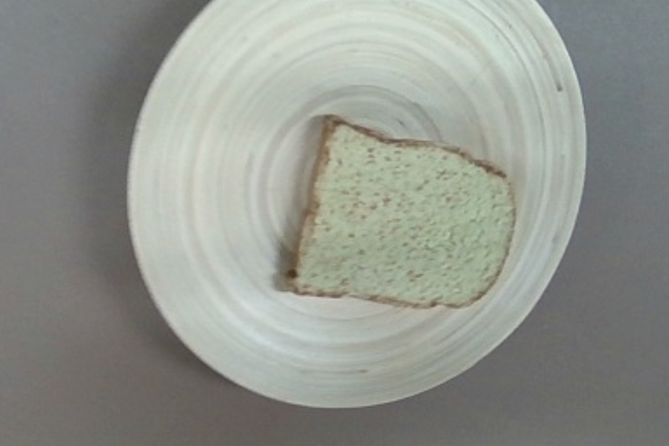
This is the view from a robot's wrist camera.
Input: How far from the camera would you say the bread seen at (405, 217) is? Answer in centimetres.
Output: The camera is 45.0 cm from the bread seen at (405, 217).
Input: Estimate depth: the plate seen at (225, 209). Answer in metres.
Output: 0.436 m, roughly.
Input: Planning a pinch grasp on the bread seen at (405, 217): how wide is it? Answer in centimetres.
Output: About 14.4 cm, judging by the image.
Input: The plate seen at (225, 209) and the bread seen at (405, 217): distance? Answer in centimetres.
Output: Looks like 12.1 cm.
